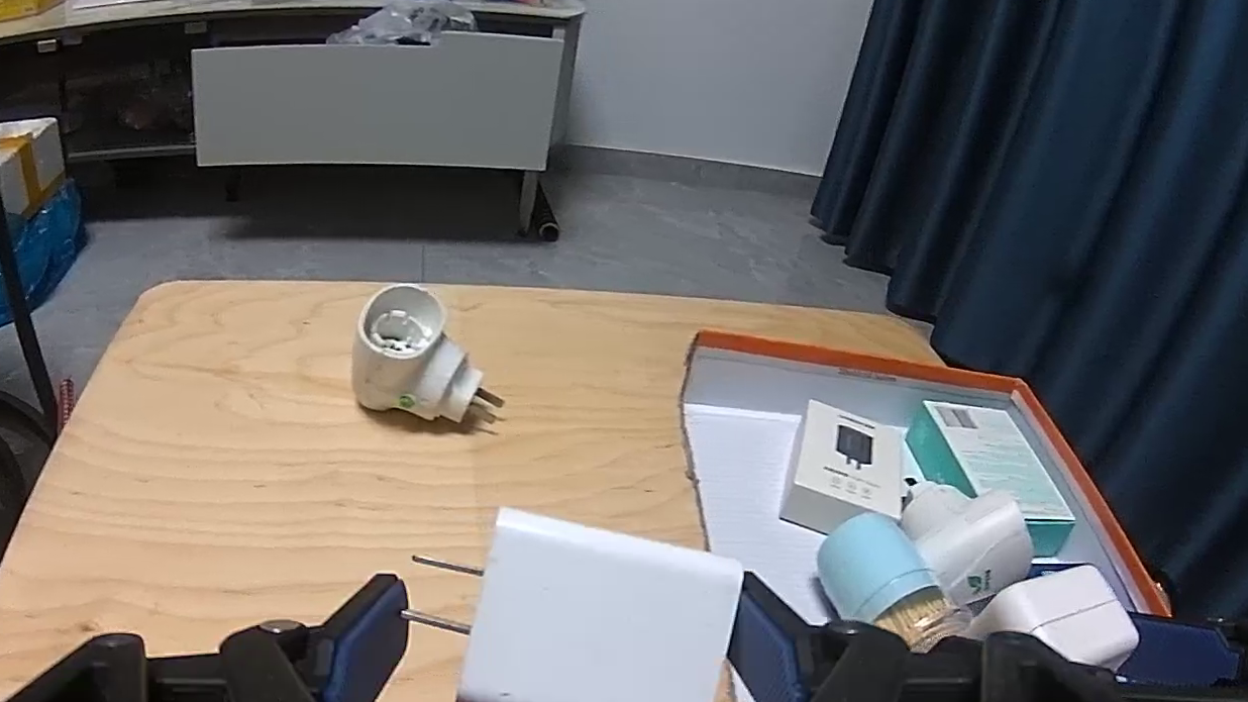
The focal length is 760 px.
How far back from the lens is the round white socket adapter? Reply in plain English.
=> Looking through the camera, the round white socket adapter is about 35.4 centimetres away.
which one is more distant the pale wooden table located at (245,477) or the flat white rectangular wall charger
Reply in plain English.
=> Measured from the camera, the farther of the pale wooden table and the flat white rectangular wall charger is the pale wooden table.
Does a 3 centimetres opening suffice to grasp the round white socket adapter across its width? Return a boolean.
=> False
